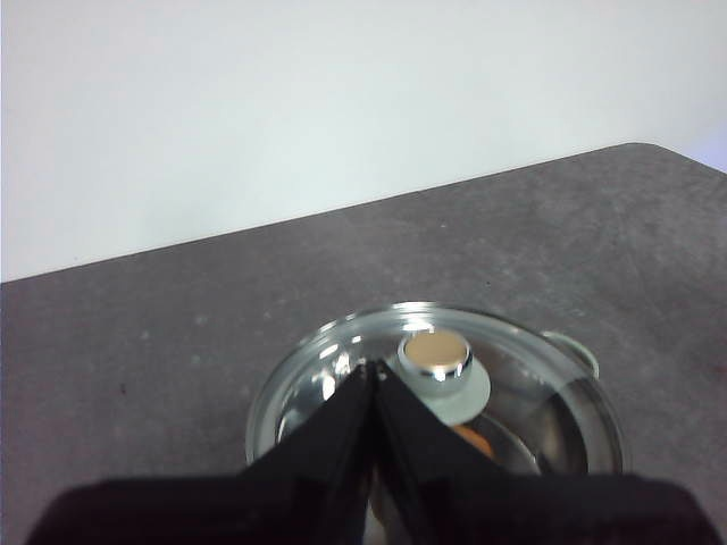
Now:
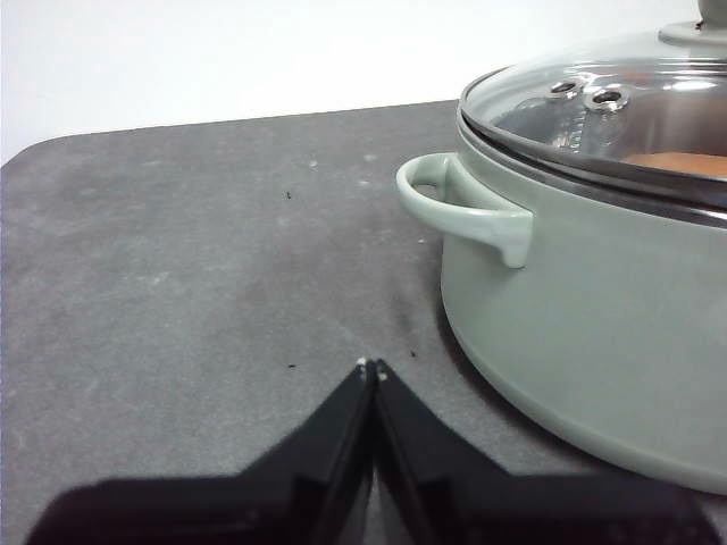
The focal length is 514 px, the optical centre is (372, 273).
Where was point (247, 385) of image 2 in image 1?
out of view
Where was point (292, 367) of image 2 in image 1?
out of view
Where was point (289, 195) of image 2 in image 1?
[123, 391]
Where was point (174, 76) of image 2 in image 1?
out of view
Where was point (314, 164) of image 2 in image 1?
[146, 338]
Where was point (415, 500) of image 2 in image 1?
on the gripper
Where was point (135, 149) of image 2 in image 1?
out of view
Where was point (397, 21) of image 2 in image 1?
[213, 169]
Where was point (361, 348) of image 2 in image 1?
out of view
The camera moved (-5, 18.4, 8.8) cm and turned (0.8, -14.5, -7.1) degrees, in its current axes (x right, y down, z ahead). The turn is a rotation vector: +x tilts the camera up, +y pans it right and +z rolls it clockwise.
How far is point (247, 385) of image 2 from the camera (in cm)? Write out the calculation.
Same point in image 1: out of view, so can't triangulate
Depth by eye ~ 29.5 cm
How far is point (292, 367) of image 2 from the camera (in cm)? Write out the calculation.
Same point in image 1: out of view, so can't triangulate
Depth by eye ~ 30.6 cm
